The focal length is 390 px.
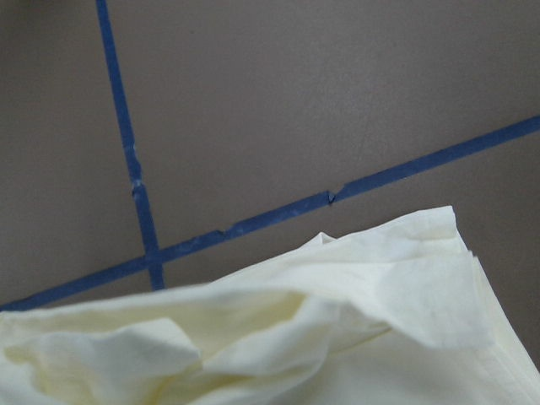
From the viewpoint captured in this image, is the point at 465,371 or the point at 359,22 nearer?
the point at 465,371

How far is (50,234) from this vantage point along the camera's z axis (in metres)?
0.281

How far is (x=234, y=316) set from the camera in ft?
0.745

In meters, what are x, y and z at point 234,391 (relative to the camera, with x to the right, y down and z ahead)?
(-0.019, 0.101, 0.207)

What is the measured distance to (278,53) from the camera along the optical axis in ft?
1.021

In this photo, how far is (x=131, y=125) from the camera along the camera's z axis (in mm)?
308

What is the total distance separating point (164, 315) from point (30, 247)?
0.122 m

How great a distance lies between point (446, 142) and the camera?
0.853ft

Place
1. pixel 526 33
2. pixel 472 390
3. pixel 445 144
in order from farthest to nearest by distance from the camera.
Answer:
pixel 526 33, pixel 445 144, pixel 472 390

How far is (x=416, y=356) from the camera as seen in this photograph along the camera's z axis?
20.6 centimetres

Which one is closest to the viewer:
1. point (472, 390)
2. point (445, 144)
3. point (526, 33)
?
point (472, 390)

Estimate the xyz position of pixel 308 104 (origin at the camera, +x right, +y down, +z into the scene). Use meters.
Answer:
(0.028, -0.072, 0.289)

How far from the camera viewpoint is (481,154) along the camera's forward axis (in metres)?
0.253

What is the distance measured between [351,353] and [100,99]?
0.894ft

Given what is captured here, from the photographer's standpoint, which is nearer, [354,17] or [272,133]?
[272,133]

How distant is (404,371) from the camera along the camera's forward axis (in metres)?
0.205

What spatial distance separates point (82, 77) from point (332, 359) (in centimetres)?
30.2

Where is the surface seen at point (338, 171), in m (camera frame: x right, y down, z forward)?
(0.046, -0.020, 0.264)

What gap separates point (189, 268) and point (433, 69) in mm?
222

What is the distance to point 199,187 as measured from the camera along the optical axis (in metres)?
0.276

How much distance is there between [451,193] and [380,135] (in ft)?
0.198

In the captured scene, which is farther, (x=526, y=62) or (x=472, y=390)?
(x=526, y=62)

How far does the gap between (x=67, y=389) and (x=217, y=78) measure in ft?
0.771
